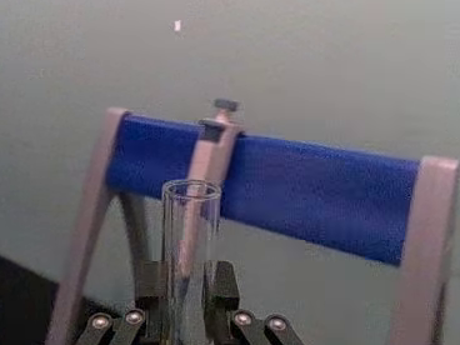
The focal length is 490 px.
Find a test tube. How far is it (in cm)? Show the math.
Location: (191, 201)
Edge pixels: (163, 277), (214, 278)
Size in pixels = √((214 - 163)² + (278 - 277)²) = 51 px
Real size ≈ 1.5 cm
Depth = focal length × real size / size in pixels = 490 × 1.5 / 51 = 14.4 cm
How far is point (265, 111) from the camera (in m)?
0.493
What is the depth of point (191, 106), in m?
0.546
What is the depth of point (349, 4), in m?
0.438
